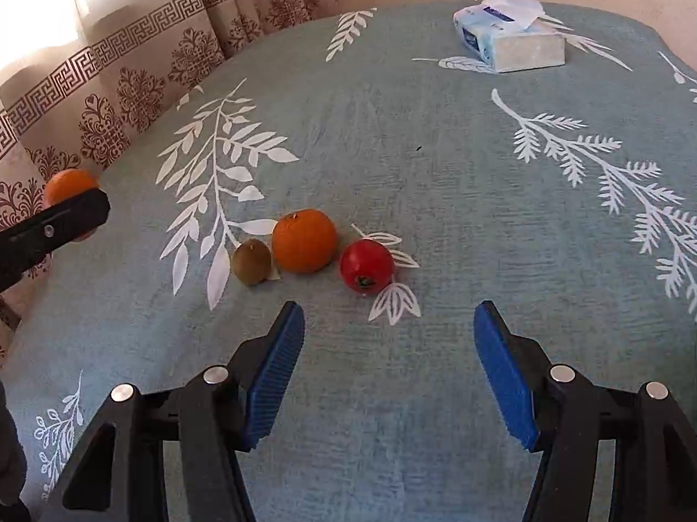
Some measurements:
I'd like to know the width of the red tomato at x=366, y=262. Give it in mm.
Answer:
29
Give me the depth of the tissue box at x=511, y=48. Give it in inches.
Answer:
12.0
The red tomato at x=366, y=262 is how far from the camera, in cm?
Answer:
17.4
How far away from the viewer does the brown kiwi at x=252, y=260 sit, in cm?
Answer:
19.5
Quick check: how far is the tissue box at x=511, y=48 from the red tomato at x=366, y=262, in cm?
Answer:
27.8
